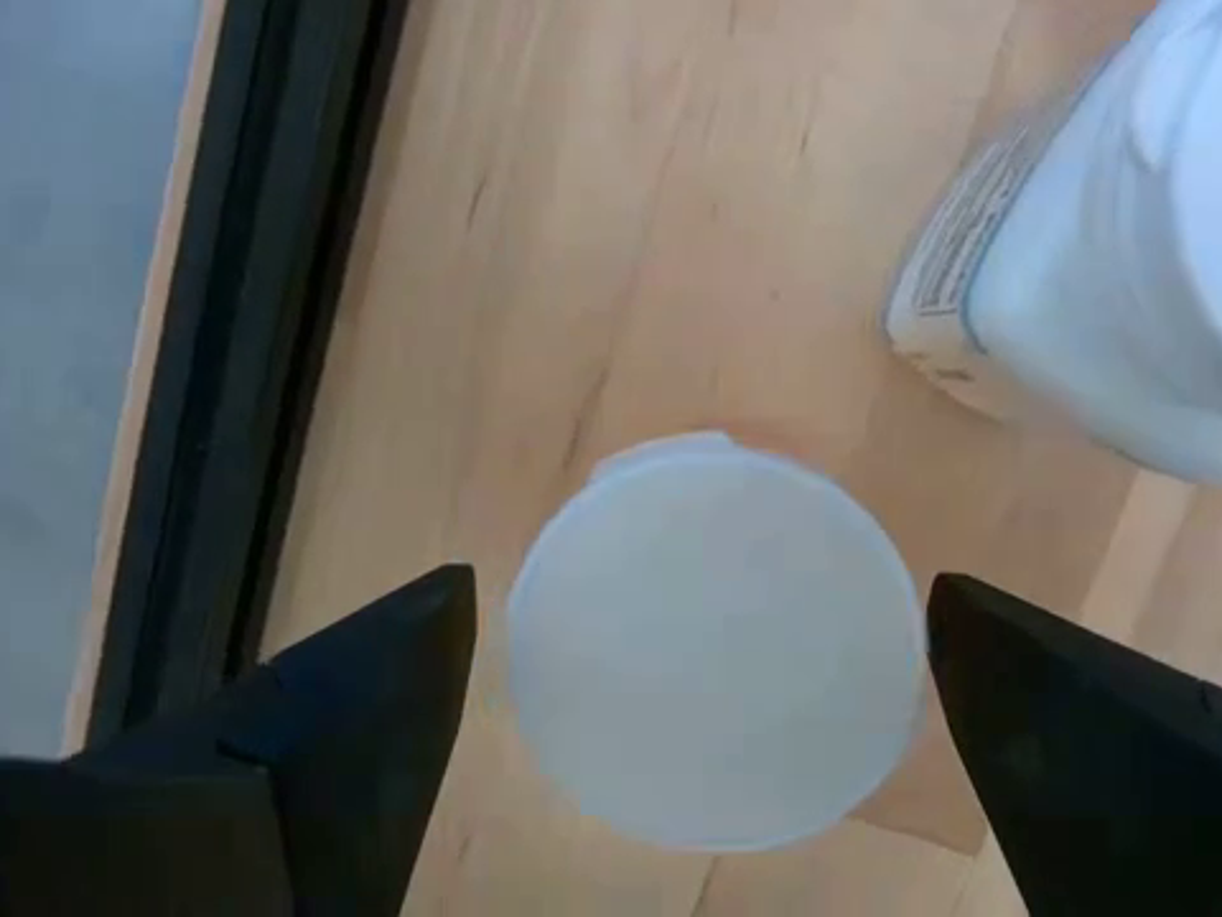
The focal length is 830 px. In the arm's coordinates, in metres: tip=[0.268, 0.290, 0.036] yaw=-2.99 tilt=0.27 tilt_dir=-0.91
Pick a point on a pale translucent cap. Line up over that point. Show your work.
Pale translucent cap: pixel (716, 635)
Where the gripper would land: (704, 609)
Error right in the picture ≈ 0.003 m
Error up in the picture ≈ 0.005 m (as if seen from straight overhead; perspective puts the point's pixel below the landing spot)
Picture right, in the arm's axes = (cos(yaw), sin(yaw)) = (cos(-2.99), sin(-2.99)) = (-0.989, -0.151)
Picture up, in the arm's axes = (-sin(yaw), cos(yaw)) = (0.151, -0.989)
Move = error right × picture right + error up × picture up = 0.003 × (-0.989, -0.151) + 0.005 × (0.151, -0.989) = (-0.002, -0.005) m
Target = tip + move = (0.268, 0.290) + (-0.002, -0.005) = (0.266, 0.285) m
Distance to move = √((-0.002)² + (-0.005)²) = 0.005 m
Lined up before moving (within 0.02 m)? 0.005 < 0.02, so yes
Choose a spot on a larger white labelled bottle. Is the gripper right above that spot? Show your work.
Larger white labelled bottle: pixel (1195, 243)
Where the gripper would land: (704, 609)
Error right in the picture ≈ 0.037 m
Error up in the picture ≈ 0.040 m
Picture right, in the arm's axes = (cos(yaw), sin(yaw)) = (cos(-2.99), sin(-2.99)) = (-0.989, -0.151)
Picture up, in the arm's axes = (-sin(yaw), cos(yaw)) = (0.151, -0.989)
Move = error right × picture right + error up × picture up = 0.037 × (-0.989, -0.151) + 0.040 × (0.151, -0.989) = (-0.031, -0.045) m
Target = tip + move = (0.268, 0.290) + (-0.031, -0.045) = (0.237, 0.245) m
Distance to move = √((-0.031)² + (-0.045)²) = 0.055 m
Lined up (within 0.02 m)? 0.055 ≥ 0.02, so no
